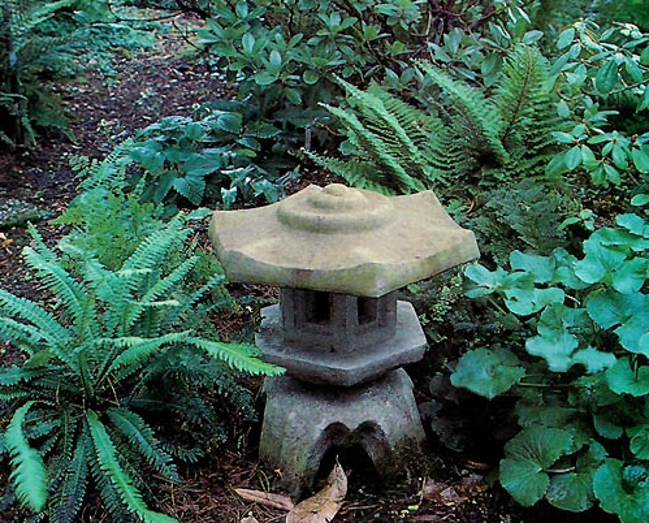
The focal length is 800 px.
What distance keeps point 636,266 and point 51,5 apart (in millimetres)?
3930

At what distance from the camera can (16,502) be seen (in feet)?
7.09

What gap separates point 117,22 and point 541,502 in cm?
585

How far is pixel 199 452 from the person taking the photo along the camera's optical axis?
2298mm

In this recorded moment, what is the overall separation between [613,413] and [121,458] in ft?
4.38

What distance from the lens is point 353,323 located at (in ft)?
7.46

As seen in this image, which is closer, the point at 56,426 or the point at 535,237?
the point at 56,426

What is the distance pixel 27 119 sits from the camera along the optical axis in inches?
182

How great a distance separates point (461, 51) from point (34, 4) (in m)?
2.63

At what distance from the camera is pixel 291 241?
2.19 metres

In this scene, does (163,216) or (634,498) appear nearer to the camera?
(634,498)

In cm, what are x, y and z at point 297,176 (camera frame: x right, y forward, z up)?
(-13, 385, 41)

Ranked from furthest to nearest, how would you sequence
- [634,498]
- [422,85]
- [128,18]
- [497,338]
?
[128,18], [422,85], [497,338], [634,498]

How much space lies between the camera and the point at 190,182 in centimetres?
372

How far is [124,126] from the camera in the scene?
5004 mm

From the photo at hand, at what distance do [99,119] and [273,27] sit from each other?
1486 mm

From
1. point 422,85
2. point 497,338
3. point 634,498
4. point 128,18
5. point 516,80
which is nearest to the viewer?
point 634,498

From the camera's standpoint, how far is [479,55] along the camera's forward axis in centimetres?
395

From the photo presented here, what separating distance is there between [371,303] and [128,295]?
0.71m

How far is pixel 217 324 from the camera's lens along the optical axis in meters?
2.97

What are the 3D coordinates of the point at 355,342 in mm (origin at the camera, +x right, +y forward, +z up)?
(90, 2305, -234)

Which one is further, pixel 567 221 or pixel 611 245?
pixel 567 221

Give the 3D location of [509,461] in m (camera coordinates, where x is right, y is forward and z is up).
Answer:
(0.49, 2.14, -0.53)
